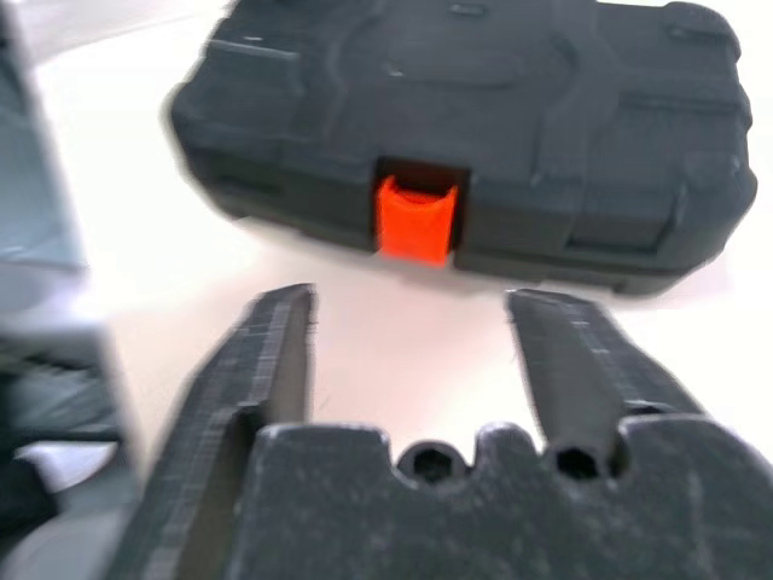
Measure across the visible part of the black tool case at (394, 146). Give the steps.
Actual size ≈ 20.8 cm
Edge pixels: (181, 146), (747, 146)
Apparent size = 747 − 181 = 566 px
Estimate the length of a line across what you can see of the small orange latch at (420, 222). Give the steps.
Actual size ≈ 2.6 cm
Edge pixels: (377, 215), (451, 228)
Apparent size = √((451 − 377)² + (228 − 215)²) = 75 px
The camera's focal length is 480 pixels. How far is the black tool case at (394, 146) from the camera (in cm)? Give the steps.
Depth = focal length × actual size ÷ apparent size = 480 × 20.8 ÷ 566 = 17.6 cm
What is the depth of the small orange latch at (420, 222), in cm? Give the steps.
Depth = focal length × actual size ÷ apparent size = 480 × 2.6 ÷ 75 = 16.6 cm
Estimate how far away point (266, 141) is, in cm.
17.4
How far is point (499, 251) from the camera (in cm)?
17.5
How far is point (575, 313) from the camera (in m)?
0.079
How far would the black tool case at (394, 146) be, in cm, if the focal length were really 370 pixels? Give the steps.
Depth = focal length × actual size ÷ apparent size = 370 × 20.8 ÷ 566 = 13.6 cm
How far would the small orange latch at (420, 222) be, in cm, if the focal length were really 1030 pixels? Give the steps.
Depth = focal length × actual size ÷ apparent size = 1030 × 2.6 ÷ 75 = 35.7 cm
